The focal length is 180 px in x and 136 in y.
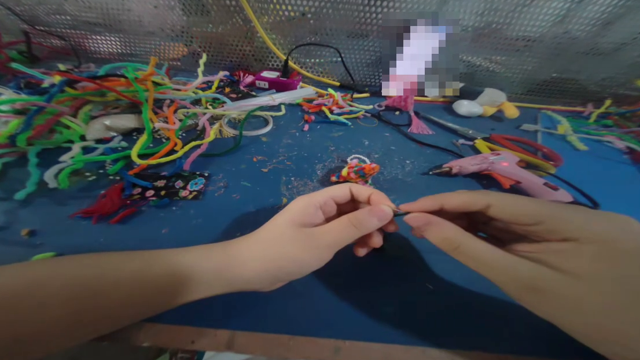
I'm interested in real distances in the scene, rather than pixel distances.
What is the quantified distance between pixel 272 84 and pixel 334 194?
0.39 m

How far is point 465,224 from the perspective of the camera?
6.03 inches

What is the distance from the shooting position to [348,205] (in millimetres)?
168

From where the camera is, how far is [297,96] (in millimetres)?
374

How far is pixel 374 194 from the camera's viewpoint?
0.15m

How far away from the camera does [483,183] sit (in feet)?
0.98

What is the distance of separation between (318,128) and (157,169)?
0.855 ft

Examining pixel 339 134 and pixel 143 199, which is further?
pixel 339 134

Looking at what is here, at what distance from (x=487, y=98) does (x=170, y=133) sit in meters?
0.61

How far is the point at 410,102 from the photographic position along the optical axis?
386 mm

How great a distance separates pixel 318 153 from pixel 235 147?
0.422 feet

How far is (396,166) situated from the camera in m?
0.29

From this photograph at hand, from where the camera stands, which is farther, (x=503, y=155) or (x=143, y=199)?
(x=503, y=155)

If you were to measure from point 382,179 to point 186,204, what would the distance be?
25.3cm

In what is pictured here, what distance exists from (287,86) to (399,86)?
0.27 m

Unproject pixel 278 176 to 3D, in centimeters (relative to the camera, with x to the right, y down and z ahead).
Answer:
(-5.8, -0.7, 24.2)

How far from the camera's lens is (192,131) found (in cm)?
26.8

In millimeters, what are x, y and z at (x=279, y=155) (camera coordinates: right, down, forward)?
(-61, -50, 267)

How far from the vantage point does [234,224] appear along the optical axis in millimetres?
191

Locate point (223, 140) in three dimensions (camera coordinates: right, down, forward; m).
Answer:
(-0.154, -0.084, 0.269)
